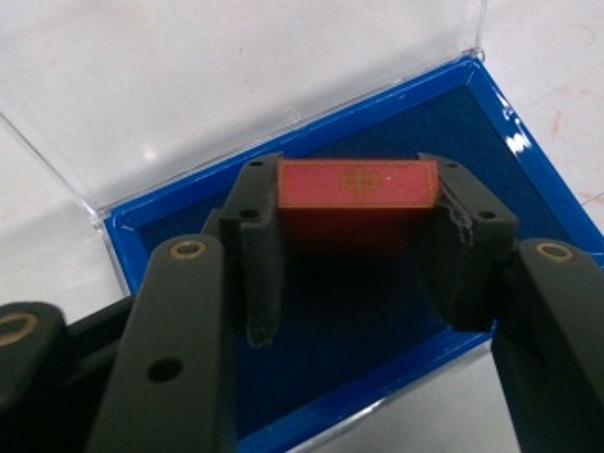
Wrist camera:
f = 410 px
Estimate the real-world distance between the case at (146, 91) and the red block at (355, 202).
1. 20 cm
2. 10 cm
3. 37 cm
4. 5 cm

2

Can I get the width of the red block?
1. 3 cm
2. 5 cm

1

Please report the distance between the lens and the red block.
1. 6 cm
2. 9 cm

2

